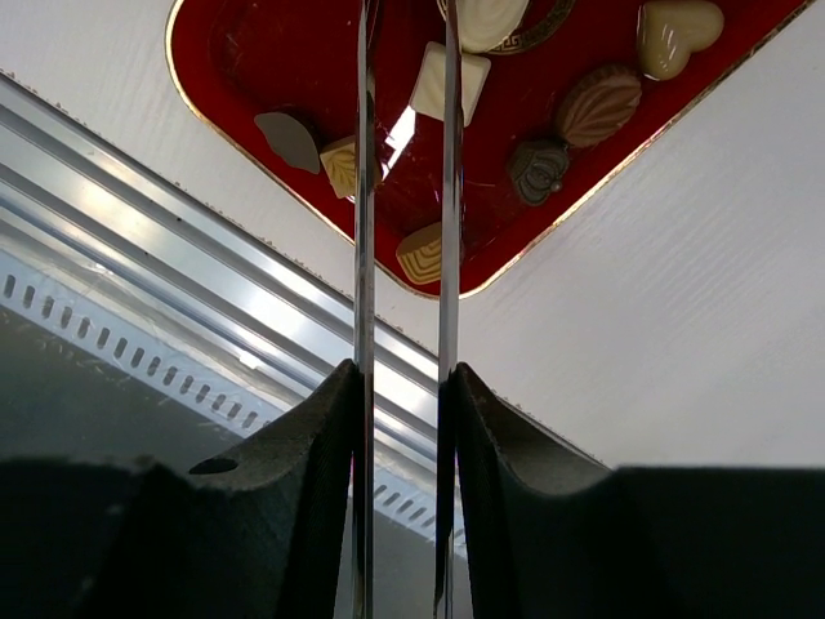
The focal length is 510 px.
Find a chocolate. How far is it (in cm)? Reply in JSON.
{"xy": [536, 167], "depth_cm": 20.6}
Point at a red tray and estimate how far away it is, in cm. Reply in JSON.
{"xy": [248, 58], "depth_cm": 20.9}
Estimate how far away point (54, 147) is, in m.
0.240
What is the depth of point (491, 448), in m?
0.085
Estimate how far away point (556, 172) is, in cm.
20.5
